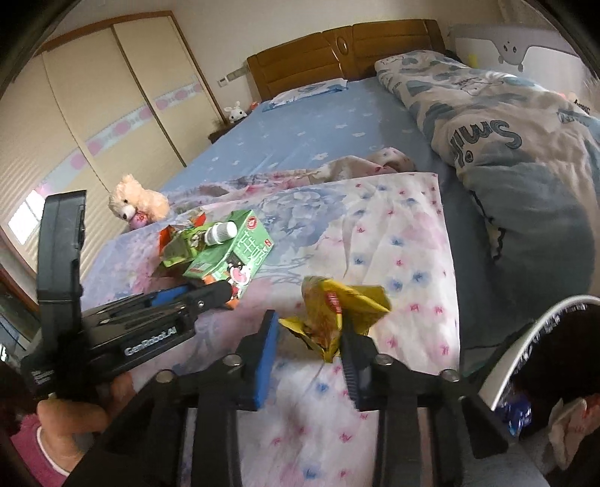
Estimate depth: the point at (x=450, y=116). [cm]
About 31.8 centimetres
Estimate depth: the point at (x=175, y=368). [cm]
About 16.8 centimetres
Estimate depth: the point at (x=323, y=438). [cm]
About 10.2 centimetres
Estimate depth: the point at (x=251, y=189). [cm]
About 44.7 centimetres
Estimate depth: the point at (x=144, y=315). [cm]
About 10.7 centimetres
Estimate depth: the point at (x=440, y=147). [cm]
About 32.7 centimetres
